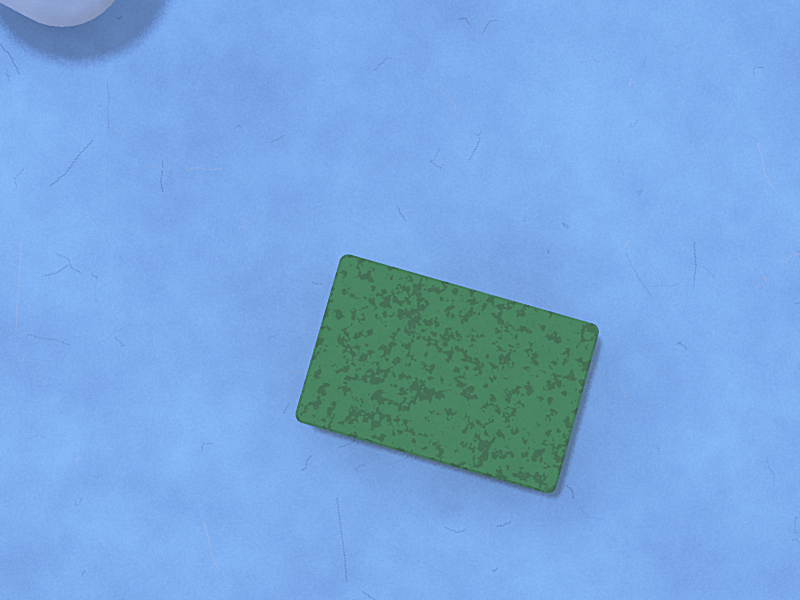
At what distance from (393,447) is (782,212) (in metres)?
0.188

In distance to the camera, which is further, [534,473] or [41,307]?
[41,307]

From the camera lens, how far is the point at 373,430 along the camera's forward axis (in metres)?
0.509

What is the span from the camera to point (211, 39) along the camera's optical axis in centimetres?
55.3

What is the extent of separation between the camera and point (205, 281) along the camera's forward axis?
547mm

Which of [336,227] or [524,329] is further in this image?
[336,227]

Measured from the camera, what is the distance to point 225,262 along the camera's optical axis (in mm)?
547

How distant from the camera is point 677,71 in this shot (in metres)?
0.552

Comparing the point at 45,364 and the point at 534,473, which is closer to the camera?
the point at 534,473

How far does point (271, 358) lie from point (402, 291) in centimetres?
6.8

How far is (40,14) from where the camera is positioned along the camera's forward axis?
0.523 metres

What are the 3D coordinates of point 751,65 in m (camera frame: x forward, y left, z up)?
(0.552, -0.145, 0.097)

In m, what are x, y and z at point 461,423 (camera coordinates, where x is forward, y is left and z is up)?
(0.509, -0.023, -0.047)

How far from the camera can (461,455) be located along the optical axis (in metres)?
0.508

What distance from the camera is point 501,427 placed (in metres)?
0.509

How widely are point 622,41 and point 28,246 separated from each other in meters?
0.258

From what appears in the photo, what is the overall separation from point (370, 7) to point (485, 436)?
18.4 centimetres

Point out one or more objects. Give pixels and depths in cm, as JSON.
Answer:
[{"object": "sponge", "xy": [447, 373], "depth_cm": 51.0}]
